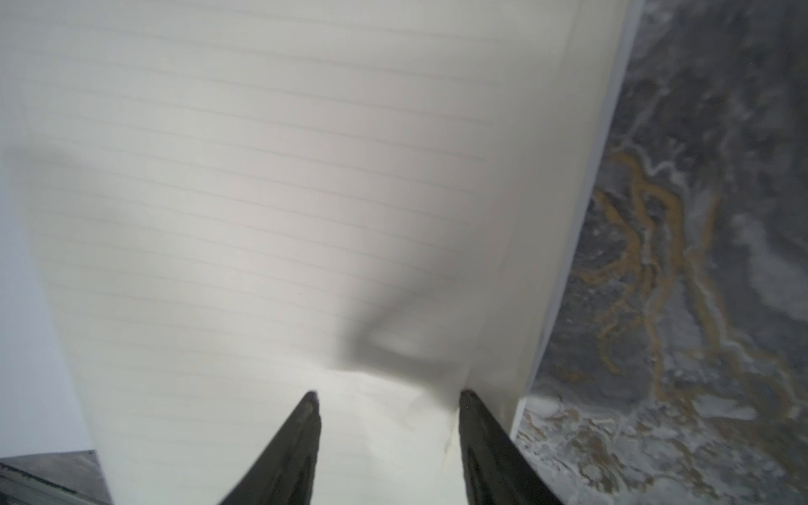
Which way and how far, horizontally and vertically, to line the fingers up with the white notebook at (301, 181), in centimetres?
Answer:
left by 2.9 and up by 6.6
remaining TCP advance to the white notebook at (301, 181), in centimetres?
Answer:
2.4
